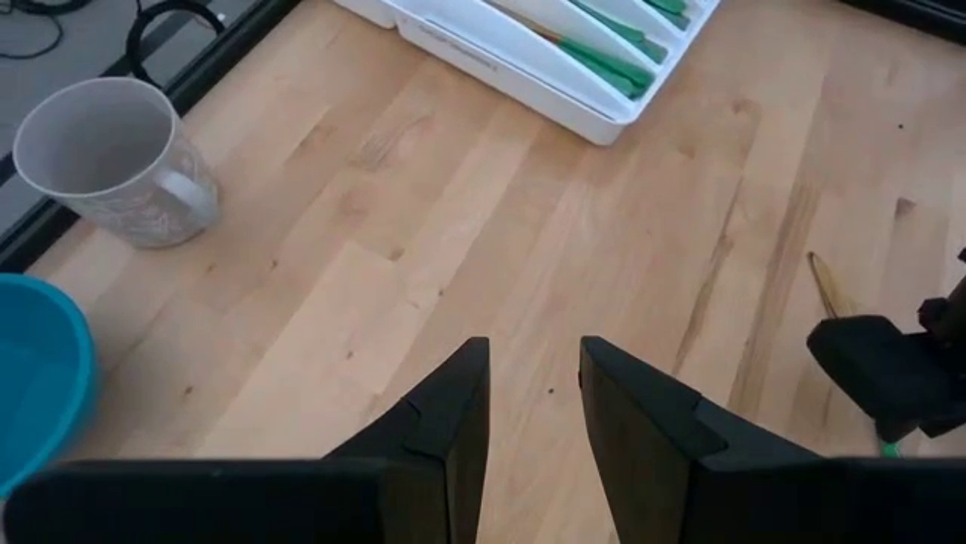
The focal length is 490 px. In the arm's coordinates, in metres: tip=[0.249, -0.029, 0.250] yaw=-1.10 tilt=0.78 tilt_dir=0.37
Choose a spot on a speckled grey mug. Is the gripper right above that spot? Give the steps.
Speckled grey mug: at (110, 160)
Where the gripper would land: (466, 454)
Gap right in the picture ≈ -0.289 m
Gap up in the picture ≈ 0.217 m
Picture right, in the arm's axes = (cos(yaw), sin(yaw)) = (cos(-1.10), sin(-1.10)) = (0.454, -0.891)
Picture up, in the arm's axes = (-sin(yaw), cos(yaw)) = (0.891, 0.454)
Move = gap right · picture right + gap up · picture up = -0.289 · (0.454, -0.891) + 0.217 · (0.891, 0.454) = (0.062, 0.356) m
Target = tip + move = (0.249, -0.029) + (0.062, 0.356) = (0.311, 0.327) m
Length of the move = √(0.062² + 0.356²) = 0.361 m
Lined up (within 0.02 m)? 0.361 ≥ 0.02, so no
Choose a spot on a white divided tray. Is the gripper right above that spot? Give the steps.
White divided tray: at (513, 68)
Where the gripper would land: (466, 454)
Gap right in the picture ≈ 0.036 m
Gap up in the picture ≈ 0.326 m
Picture right, in the arm's axes = (cos(yaw), sin(yaw)) = (cos(-1.10), sin(-1.10)) = (0.454, -0.891)
Picture up, in the arm's axes = (-sin(yaw), cos(yaw)) = (0.891, 0.454)
Move = gap right · picture right + gap up · picture up = 0.036 · (0.454, -0.891) + 0.326 · (0.891, 0.454) = (0.307, 0.116) m
Target = tip + move = (0.249, -0.029) + (0.307, 0.116) = (0.556, 0.087) m
Length of the move = √(0.307² + 0.116²) = 0.328 m
Lined up (within 0.02 m)? 0.328 ≥ 0.02, so no
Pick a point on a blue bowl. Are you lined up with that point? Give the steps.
Blue bowl: at (32, 377)
Where the gripper would land: (466, 454)
Gap right in the picture ≈ -0.309 m
Gap up in the picture ≈ 0.050 m
Picture right, in the arm's axes = (cos(yaw), sin(yaw)) = (cos(-1.10), sin(-1.10)) = (0.454, -0.891)
Picture up, in the arm's axes = (-sin(yaw), cos(yaw)) = (0.891, 0.454)
Move = gap right · picture right + gap up · picture up = -0.309 · (0.454, -0.891) + 0.050 · (0.891, 0.454) = (-0.096, 0.298) m
Target = tip + move = (0.249, -0.029) + (-0.096, 0.298) = (0.153, 0.269) m
Length of the move = √((-0.096)² + 0.298²) = 0.313 m
Lined up (within 0.02 m)? 0.313 ≥ 0.02, so no
